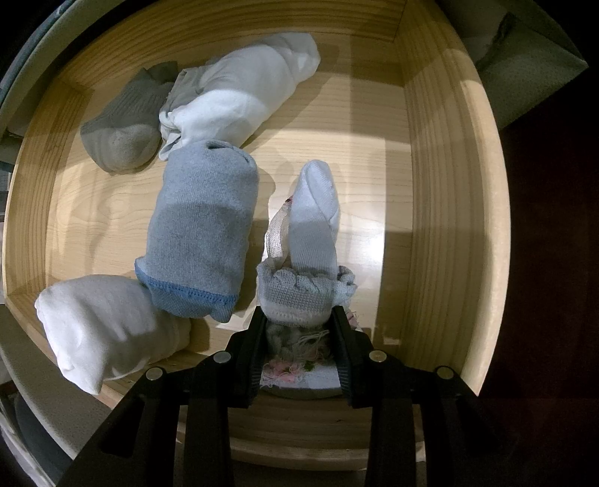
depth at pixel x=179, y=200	8 centimetres
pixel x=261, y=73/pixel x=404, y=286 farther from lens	pixel x=404, y=286
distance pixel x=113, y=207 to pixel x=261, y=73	14 centimetres
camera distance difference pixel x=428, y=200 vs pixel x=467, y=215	3 centimetres
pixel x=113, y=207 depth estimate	13 centimetres
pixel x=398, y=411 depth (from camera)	5 centimetres
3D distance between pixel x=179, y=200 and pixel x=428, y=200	10 centimetres
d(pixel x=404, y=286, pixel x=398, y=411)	7 centimetres
